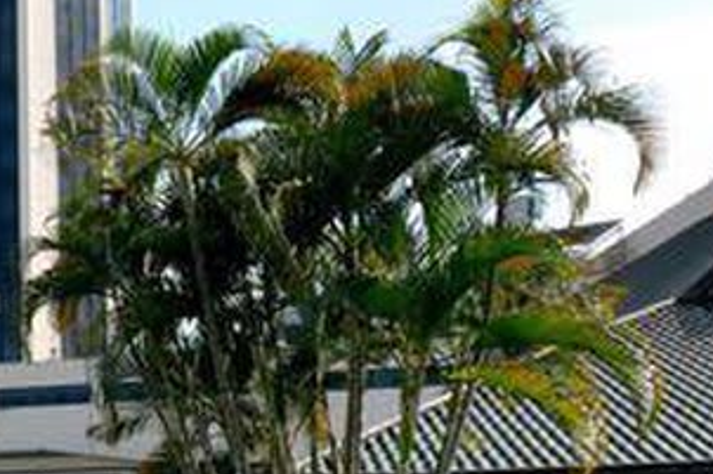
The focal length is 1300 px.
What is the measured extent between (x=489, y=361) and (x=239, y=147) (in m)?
2.92

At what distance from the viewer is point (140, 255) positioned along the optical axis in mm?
12343

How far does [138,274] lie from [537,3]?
4508 millimetres

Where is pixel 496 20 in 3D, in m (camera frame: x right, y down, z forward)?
(1.25, -1.97, 12.03)

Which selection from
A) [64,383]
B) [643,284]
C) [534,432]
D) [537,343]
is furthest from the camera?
[64,383]

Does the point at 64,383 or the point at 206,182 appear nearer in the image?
the point at 206,182

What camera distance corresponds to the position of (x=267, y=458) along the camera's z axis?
1295 cm

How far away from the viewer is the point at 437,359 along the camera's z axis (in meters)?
12.1

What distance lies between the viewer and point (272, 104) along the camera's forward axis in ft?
39.9

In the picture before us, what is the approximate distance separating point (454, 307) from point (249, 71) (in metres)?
3.02

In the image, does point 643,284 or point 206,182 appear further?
point 643,284

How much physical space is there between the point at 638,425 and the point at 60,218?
6.45 metres

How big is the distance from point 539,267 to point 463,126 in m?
1.47

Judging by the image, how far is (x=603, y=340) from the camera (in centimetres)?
1055

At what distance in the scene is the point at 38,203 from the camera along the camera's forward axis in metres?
57.3

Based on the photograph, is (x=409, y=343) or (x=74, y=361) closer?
(x=409, y=343)

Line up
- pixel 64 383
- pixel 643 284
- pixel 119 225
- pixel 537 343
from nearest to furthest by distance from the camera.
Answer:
pixel 537 343, pixel 119 225, pixel 643 284, pixel 64 383

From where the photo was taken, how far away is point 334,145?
11490mm

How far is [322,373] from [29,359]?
4150cm

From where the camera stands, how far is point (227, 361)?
12470 millimetres

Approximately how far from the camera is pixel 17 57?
57.9m

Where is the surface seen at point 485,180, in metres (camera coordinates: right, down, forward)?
(1.15, -0.52, 12.06)

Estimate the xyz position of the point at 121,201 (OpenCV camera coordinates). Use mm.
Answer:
(-2330, -352, 12794)
